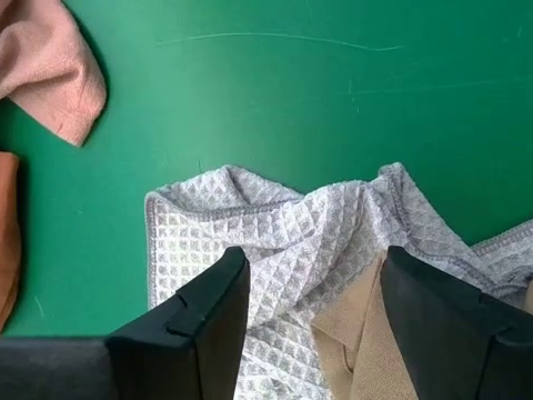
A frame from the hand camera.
* **the white-checked towel at pixel 289,232 sideways distance from gripper:** 0.6 centimetres to the left
* **the white-checked towel at pixel 289,232 forward separation from the jaw tips along the gripper's axis:** 6.2 centimetres
